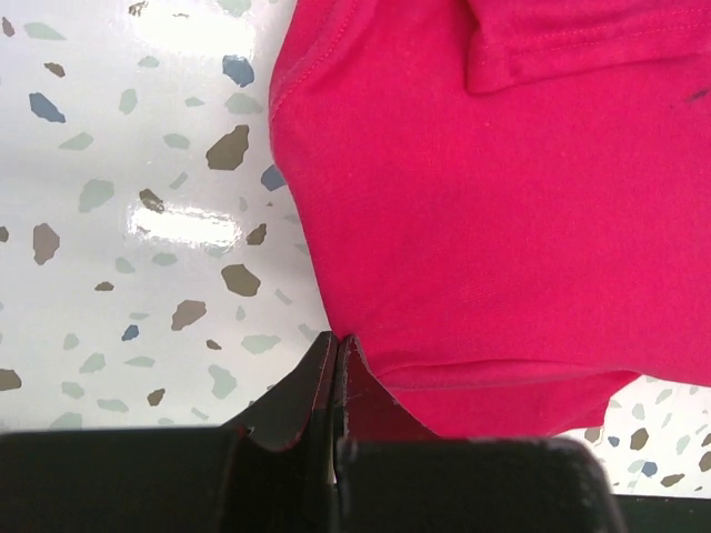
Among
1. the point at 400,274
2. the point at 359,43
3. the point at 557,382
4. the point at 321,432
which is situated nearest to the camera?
the point at 321,432

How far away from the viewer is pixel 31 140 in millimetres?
194

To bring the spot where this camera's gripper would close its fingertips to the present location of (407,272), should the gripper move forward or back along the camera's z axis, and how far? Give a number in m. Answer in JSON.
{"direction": "forward", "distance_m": 0.040}

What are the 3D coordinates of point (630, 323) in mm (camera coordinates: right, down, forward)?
(134, 27, 215)

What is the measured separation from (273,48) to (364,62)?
0.188 feet

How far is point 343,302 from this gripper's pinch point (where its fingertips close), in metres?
0.04

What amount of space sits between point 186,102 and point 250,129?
0.03 meters

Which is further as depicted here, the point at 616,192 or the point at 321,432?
the point at 616,192

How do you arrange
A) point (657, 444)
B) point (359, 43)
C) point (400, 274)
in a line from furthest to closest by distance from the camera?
point (657, 444), point (400, 274), point (359, 43)

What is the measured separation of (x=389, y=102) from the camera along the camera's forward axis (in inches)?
6.70

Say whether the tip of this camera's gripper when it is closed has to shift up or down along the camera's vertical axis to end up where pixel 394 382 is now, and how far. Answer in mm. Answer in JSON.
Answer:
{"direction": "down", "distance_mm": 27}

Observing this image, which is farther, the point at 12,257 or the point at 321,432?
the point at 12,257

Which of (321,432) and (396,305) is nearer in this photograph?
(321,432)

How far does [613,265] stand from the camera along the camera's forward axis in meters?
0.21

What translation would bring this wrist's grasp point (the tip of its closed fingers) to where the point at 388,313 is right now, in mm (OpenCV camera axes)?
(19, -5, 44)

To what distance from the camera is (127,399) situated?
0.24 metres

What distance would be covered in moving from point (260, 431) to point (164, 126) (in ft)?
0.58

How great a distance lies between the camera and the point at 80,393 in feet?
0.77

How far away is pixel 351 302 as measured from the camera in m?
0.19

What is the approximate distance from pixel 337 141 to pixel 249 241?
0.08 metres

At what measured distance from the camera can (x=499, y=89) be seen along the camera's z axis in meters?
0.17

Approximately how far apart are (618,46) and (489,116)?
0.200 ft

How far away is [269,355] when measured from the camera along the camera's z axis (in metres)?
0.24

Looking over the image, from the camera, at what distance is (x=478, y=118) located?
17.6 centimetres

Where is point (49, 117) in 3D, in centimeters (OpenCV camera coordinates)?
(-14.1, -6.9, 19.2)

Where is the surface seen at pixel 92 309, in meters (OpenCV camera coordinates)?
(-0.139, 0.020, 0.221)

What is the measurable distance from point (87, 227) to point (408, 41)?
17.1cm
